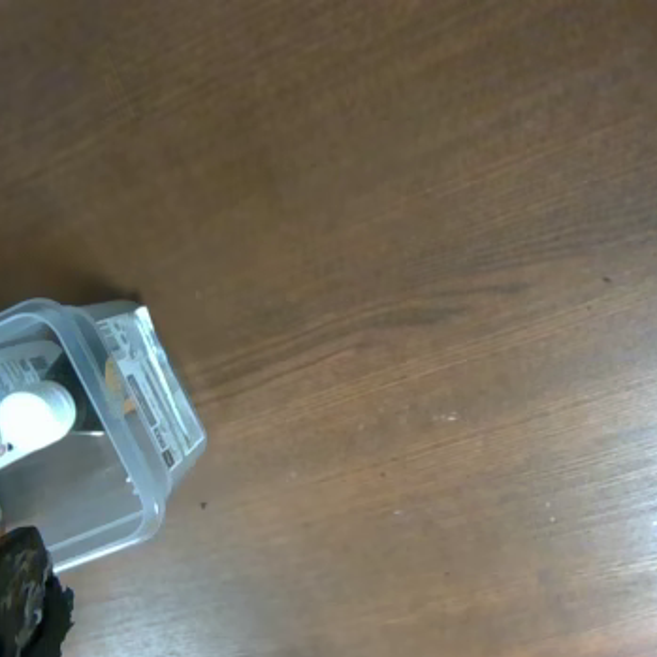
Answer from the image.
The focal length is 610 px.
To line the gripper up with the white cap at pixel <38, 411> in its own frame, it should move 14.3 cm left and 7.9 cm down.
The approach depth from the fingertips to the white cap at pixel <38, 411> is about 17.2 cm.
